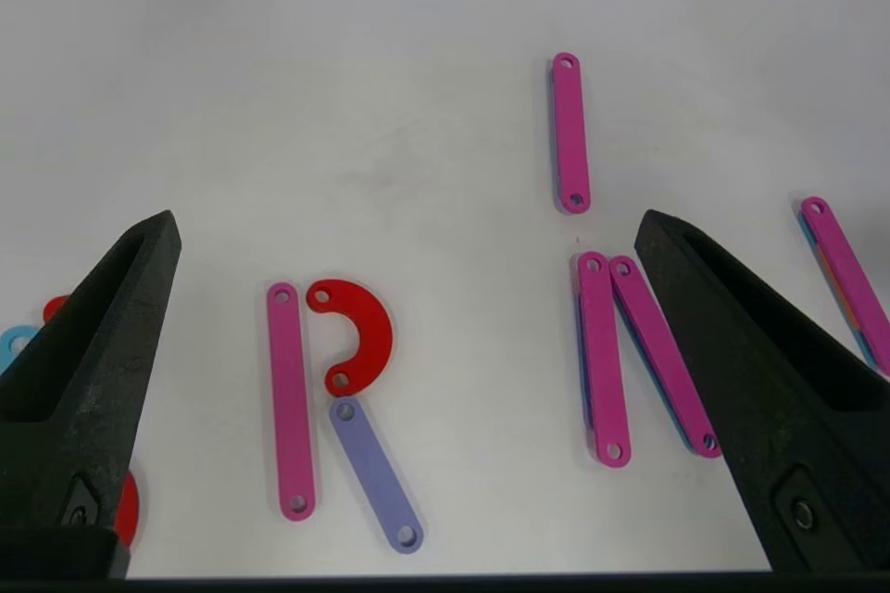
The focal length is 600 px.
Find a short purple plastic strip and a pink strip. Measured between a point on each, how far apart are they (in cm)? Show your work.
Short purple plastic strip: at (349, 420), depth ≈ 32.8 cm
Pink strip: at (292, 415), depth ≈ 32.4 cm
Offset in the image plane ≈ 3.1 cm
Depth offset = 32.8 - 32.4 = 0.4 cm
Distance = sqrt(offset in the image plane^2 + depth offset^2) = sqrt(3.1^2 + 0.4^2) = 3.1 cm
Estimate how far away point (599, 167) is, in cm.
42.4
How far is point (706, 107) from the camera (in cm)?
46.0
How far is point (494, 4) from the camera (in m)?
0.474
